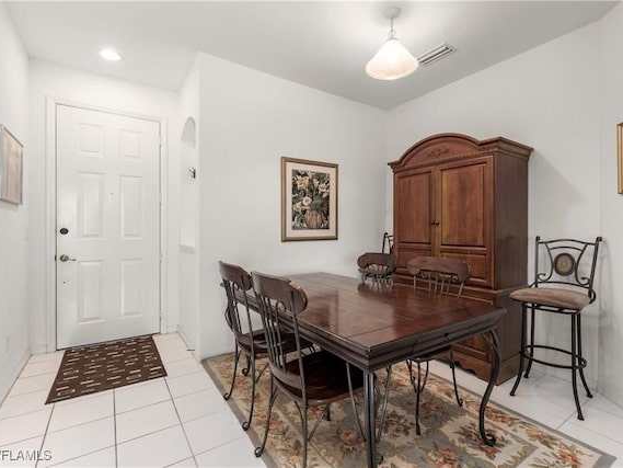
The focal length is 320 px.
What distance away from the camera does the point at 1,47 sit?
234 cm

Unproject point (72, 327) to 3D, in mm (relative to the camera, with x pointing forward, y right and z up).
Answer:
(3269, -2349, -919)

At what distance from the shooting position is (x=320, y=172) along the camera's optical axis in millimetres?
3677

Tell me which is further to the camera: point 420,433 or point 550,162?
point 550,162

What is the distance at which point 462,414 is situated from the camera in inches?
79.2

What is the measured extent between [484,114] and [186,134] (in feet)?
10.3

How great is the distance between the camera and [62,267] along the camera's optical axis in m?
3.23

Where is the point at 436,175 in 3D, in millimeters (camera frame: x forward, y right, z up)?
(2919, 1171, 542)

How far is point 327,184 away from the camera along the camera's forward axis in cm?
374

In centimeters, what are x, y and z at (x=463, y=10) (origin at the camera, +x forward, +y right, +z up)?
(226, 111, 162)

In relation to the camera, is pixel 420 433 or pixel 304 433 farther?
pixel 420 433

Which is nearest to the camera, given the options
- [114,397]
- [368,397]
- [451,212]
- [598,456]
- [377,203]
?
[368,397]

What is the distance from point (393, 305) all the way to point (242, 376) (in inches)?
58.4

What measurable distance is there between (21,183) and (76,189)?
19.6 inches

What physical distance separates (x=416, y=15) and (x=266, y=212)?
2.11 m

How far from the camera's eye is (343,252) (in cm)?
390

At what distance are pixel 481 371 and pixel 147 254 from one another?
11.4 ft

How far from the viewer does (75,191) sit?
327 centimetres

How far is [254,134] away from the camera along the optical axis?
323 cm

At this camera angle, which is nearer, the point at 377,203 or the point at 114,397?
the point at 114,397

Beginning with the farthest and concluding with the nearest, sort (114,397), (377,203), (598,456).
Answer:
(377,203)
(114,397)
(598,456)

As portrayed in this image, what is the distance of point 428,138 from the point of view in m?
2.97

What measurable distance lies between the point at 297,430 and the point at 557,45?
3.50 metres
